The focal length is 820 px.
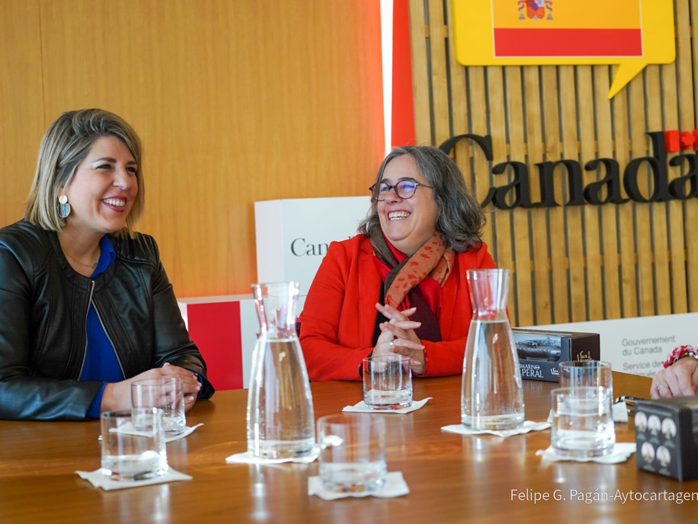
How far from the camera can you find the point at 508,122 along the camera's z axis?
5613 millimetres

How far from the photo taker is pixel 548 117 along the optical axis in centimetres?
571

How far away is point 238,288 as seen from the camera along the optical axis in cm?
518

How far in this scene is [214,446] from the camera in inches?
60.9

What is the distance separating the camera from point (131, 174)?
2608mm

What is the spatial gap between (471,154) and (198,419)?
13.2ft

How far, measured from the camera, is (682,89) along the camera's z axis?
236 inches

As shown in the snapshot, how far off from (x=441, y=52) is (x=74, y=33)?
2280mm

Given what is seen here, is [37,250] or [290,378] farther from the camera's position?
[37,250]

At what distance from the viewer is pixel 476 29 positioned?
5429 millimetres

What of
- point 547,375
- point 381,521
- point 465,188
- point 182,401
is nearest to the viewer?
point 381,521

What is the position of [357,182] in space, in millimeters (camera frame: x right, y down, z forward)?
(56, -523, 5443)

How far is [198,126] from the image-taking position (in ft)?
16.6

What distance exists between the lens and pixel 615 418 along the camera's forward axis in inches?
63.1

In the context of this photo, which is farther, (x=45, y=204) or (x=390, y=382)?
(x=45, y=204)

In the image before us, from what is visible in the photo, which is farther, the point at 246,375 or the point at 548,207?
the point at 548,207

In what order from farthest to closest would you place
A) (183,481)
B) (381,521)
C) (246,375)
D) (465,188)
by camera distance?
(246,375), (465,188), (183,481), (381,521)

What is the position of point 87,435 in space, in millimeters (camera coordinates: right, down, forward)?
(-535, 356, 1682)

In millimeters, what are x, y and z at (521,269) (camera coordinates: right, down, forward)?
(1179, 48, 5650)

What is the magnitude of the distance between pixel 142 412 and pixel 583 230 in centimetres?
497

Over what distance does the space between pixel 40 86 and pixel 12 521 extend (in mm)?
4039

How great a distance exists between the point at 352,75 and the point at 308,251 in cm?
137

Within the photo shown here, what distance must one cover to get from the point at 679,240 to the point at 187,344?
457 centimetres
